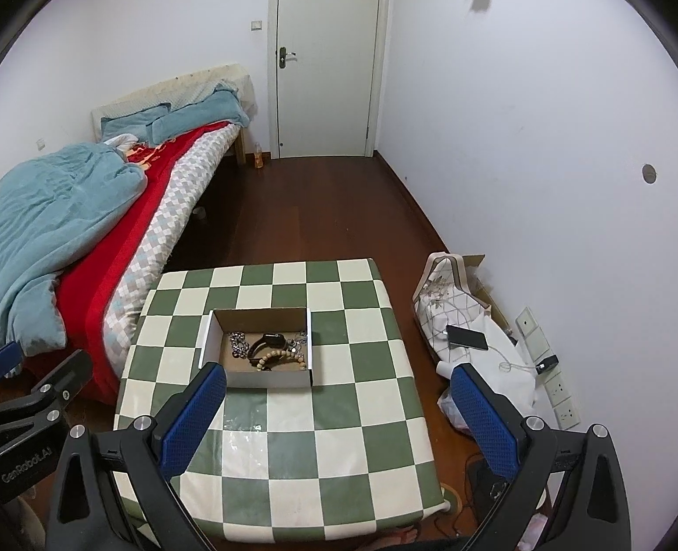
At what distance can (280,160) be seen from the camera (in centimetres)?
224.5

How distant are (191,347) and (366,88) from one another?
2289mm

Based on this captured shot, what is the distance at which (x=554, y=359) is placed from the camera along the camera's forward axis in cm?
59.4

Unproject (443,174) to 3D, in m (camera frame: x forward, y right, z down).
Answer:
(1.266, 0.541, -0.529)

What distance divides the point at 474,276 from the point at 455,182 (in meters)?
0.498

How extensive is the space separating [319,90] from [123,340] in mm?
2207

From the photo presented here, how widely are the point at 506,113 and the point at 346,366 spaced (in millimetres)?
1016

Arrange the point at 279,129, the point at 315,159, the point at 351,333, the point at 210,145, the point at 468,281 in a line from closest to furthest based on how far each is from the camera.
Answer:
the point at 351,333, the point at 468,281, the point at 210,145, the point at 279,129, the point at 315,159

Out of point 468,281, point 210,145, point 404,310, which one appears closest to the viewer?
point 468,281

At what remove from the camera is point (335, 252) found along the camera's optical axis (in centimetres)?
136.8

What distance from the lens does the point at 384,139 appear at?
2.071 m

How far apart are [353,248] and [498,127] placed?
3.016 ft

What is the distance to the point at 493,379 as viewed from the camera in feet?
2.079

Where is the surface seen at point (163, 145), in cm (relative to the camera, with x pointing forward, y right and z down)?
(132.2, -112.5, -85.4)

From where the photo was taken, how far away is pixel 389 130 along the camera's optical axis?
1.921 metres

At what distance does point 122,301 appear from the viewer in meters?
0.501

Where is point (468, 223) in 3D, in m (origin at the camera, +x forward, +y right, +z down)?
(1.109, 0.580, -0.238)

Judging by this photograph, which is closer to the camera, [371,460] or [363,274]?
[371,460]

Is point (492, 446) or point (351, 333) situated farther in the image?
point (351, 333)

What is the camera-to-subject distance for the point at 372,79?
1.825 meters

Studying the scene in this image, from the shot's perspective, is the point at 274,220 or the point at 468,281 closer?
the point at 468,281

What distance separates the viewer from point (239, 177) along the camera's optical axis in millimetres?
1981

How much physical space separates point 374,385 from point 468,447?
2.012 ft
